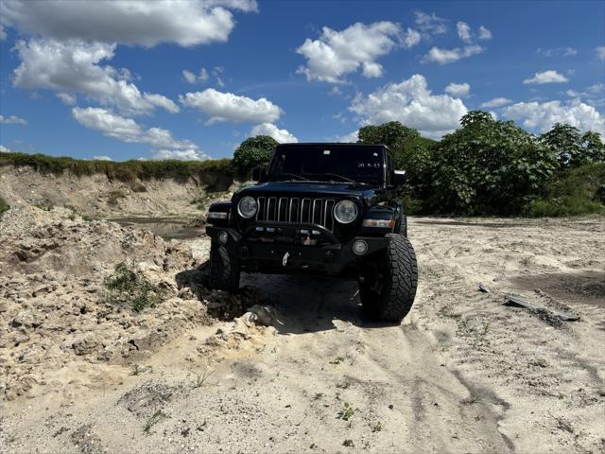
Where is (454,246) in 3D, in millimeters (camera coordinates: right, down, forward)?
(3016, 385, 9141)

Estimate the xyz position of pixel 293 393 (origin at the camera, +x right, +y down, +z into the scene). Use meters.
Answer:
(-0.06, 1.18, 3.25)

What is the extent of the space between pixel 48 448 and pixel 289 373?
5.45ft

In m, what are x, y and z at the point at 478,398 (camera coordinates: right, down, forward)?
(1.24, 1.21, 3.23)

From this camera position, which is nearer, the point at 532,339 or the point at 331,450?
the point at 331,450

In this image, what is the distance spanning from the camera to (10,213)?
388 inches

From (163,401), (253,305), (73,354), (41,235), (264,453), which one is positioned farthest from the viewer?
(41,235)

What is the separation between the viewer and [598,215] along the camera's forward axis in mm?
14547

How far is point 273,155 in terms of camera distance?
6.04 m

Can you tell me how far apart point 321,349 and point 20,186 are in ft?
88.1

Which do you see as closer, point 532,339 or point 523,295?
point 532,339

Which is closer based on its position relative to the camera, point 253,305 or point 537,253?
point 253,305

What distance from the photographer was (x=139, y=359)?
12.2 feet

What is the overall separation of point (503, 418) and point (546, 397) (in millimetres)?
486

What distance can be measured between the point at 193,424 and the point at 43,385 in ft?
4.07

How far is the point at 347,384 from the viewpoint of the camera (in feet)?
11.2

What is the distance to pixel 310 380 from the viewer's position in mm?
3469

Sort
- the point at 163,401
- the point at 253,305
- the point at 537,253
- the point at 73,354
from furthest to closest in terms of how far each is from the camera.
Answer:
the point at 537,253 > the point at 253,305 > the point at 73,354 > the point at 163,401

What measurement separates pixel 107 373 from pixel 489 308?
13.0 feet

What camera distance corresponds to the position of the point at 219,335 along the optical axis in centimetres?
397

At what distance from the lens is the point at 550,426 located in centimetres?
286

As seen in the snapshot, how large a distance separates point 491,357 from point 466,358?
0.21 m

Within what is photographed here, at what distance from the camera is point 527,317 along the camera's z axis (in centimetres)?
481
